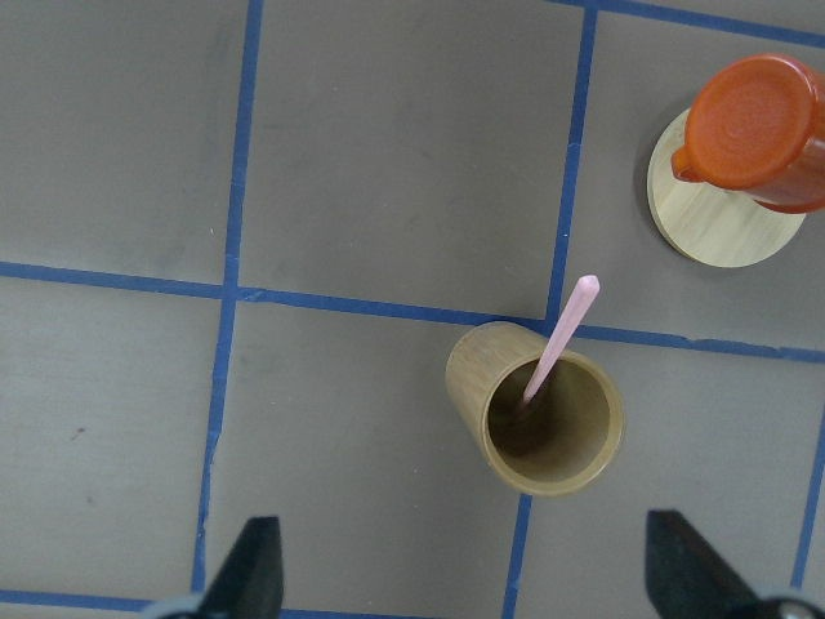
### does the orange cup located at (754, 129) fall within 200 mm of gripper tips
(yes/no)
No.

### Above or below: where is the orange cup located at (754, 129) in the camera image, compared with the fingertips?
Above.

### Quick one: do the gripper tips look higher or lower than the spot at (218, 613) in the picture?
Higher.

